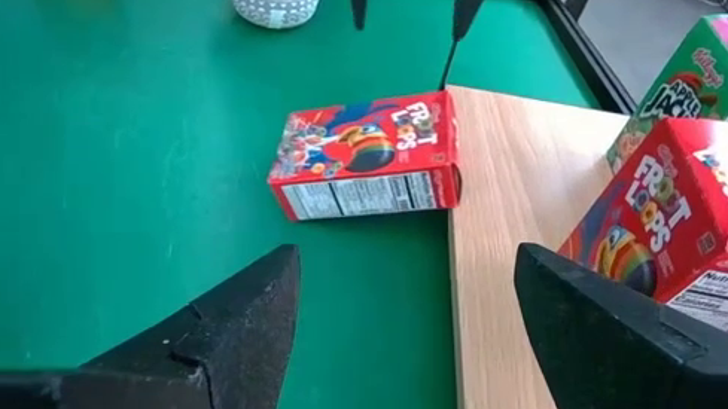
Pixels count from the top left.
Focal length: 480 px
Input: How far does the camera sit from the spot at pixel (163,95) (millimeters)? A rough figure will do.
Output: 407 millimetres
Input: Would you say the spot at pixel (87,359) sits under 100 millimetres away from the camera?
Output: No
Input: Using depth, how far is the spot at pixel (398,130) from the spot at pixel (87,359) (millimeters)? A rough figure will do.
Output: 224 millimetres
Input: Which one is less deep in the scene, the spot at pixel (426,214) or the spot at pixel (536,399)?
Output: The spot at pixel (536,399)
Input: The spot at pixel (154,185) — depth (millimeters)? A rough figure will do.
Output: 346 millimetres
